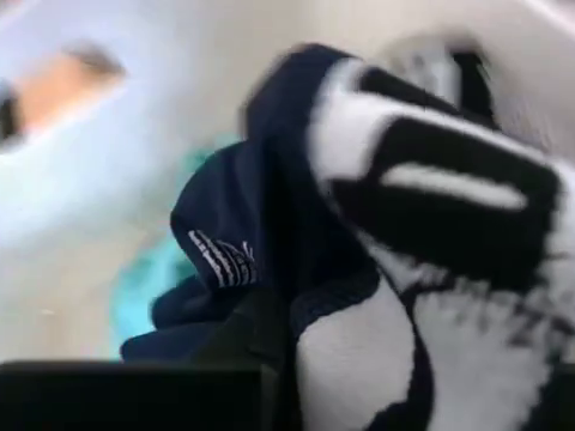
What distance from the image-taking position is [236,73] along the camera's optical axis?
0.215 metres

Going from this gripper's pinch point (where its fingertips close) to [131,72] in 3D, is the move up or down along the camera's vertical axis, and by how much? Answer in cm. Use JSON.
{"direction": "up", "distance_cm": 8.8}

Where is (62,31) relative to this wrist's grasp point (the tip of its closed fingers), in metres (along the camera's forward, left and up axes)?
(0.048, 0.099, 0.095)

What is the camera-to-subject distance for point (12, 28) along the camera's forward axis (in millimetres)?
148

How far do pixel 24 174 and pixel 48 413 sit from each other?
20.7 cm

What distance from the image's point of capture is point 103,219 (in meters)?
0.257

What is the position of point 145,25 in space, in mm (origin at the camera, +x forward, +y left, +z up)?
(172, 64, 85)

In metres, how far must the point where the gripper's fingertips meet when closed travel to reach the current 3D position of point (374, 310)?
0.043

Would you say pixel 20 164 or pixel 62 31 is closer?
pixel 62 31

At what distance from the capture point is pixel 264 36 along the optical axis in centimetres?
20.5

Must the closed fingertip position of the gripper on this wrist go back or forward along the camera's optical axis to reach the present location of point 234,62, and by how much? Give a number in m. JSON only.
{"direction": "forward", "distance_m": 0.100}

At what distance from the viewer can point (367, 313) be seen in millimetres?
68

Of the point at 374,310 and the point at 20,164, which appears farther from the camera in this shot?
the point at 20,164

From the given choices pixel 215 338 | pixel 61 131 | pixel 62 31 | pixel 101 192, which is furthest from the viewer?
pixel 101 192

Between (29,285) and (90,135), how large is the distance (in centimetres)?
13.4

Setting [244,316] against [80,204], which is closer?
[244,316]

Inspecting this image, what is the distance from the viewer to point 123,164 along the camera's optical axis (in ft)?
0.751

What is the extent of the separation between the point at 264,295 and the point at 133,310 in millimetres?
164

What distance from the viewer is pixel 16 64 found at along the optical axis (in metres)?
0.159

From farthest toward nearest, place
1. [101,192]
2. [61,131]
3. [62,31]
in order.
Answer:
[101,192]
[61,131]
[62,31]

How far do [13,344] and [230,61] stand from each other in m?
0.240

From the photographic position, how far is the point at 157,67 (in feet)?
0.625

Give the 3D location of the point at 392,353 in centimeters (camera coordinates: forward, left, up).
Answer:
(6.2, -1.6, -2.2)

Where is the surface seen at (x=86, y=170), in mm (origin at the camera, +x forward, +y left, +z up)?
(219, 115, 26)

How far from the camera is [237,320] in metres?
0.070

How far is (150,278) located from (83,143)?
82 millimetres
